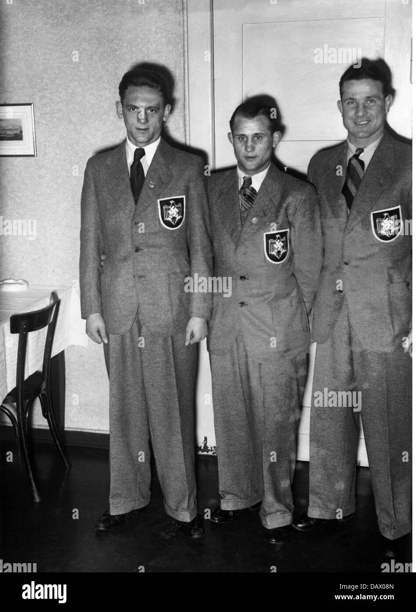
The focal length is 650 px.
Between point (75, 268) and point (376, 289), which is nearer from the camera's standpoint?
point (376, 289)

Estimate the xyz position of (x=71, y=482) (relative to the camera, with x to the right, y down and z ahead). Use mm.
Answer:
(-671, 866, 3193)

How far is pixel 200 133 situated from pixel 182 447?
154 centimetres

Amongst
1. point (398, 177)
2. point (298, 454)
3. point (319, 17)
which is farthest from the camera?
point (298, 454)

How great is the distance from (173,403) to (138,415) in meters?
0.17

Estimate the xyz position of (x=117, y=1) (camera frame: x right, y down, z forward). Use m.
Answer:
(-0.44, -1.50, 3.20)

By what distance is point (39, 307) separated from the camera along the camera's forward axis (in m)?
3.23

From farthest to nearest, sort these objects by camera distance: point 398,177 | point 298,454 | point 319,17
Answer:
1. point 298,454
2. point 319,17
3. point 398,177

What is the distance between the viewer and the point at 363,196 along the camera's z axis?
2510 mm

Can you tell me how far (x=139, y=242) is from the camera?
2635mm

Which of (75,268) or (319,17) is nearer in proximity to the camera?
(319,17)

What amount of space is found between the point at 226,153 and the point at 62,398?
158 cm

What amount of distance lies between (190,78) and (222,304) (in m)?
1.23

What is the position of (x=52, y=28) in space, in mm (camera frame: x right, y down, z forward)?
(-782, -1393, 3270)

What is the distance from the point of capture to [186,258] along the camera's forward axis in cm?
269

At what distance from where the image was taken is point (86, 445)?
11.9ft

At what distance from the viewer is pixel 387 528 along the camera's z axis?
2.64 m

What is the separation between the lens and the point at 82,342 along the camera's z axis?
351 cm

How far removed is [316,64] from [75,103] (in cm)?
123

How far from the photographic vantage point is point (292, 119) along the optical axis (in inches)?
122

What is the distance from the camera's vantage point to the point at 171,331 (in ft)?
8.76

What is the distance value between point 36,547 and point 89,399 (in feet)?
3.57
